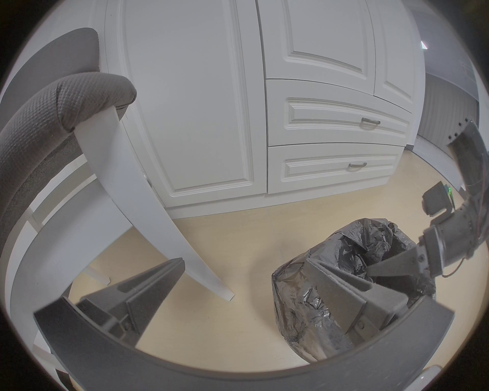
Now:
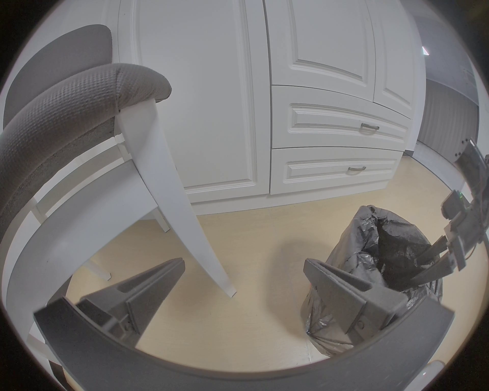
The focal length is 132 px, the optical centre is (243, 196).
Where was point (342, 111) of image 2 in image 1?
[342, 106]
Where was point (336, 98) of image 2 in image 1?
[335, 92]
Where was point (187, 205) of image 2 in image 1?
[167, 221]
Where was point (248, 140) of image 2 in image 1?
[243, 138]
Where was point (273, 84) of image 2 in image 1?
[268, 78]
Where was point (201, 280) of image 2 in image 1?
[198, 284]
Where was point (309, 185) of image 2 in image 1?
[308, 183]
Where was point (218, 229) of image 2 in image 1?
[216, 230]
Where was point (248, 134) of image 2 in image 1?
[243, 132]
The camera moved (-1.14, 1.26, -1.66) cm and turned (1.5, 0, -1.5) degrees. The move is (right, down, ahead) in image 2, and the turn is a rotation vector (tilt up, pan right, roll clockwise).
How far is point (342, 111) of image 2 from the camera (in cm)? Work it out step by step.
Same point in image 1: (342, 106)
Lens distortion: too large to triangulate
Depth: about 31.7 cm
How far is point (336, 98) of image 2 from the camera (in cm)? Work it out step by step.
Same point in image 1: (335, 92)
Lens distortion: too large to triangulate
Depth: about 29.2 cm
